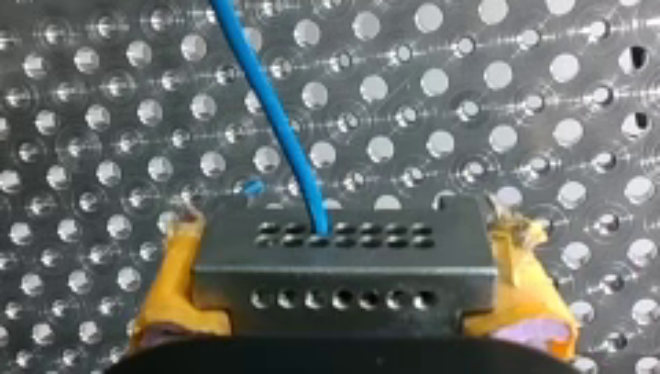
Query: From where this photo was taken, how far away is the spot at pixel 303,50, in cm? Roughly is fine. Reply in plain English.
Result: The z-distance from the camera to the spot at pixel 303,50 is 28 centimetres.
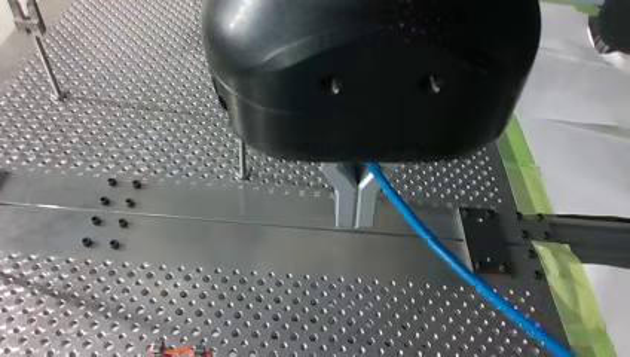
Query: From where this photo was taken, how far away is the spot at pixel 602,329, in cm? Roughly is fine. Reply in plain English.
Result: The z-distance from the camera to the spot at pixel 602,329 is 52 centimetres.
